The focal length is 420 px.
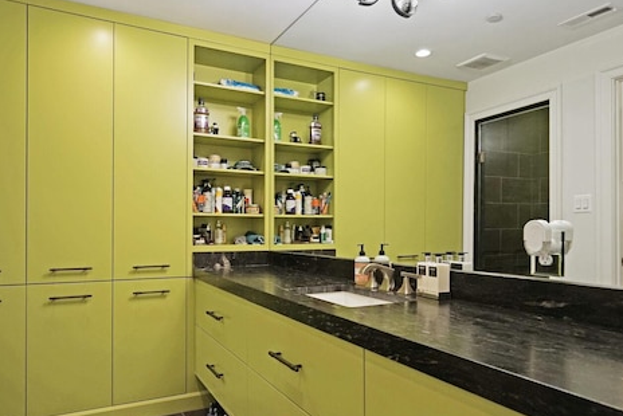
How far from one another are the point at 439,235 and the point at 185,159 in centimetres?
158

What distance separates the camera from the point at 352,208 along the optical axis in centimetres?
231

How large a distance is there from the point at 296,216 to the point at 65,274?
4.61ft

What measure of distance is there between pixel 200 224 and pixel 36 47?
4.38 ft

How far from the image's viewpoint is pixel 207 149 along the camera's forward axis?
2791 millimetres

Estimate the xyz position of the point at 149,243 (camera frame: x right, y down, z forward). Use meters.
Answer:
(-0.96, 0.21, 2.40)

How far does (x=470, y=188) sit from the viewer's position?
5.46 ft

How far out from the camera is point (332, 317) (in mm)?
1179

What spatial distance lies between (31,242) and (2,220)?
174mm

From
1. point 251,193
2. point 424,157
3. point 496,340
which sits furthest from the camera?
point 251,193

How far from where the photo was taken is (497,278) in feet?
4.71

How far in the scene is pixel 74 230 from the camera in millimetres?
2205

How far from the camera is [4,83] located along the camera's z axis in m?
2.08

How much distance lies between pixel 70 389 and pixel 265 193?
5.28 ft

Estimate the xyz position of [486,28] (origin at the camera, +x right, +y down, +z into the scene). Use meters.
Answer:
(0.63, -0.65, 1.61)

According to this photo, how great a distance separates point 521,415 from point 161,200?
7.16 ft

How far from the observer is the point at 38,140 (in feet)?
7.02

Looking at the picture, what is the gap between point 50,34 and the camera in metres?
2.19

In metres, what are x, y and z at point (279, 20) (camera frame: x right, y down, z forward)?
(-0.20, -1.11, 2.54)

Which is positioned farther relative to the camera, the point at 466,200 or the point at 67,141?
the point at 67,141

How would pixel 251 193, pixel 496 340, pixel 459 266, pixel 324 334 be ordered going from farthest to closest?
pixel 251 193 → pixel 459 266 → pixel 324 334 → pixel 496 340

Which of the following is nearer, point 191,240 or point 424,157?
point 424,157

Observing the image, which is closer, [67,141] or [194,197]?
[67,141]
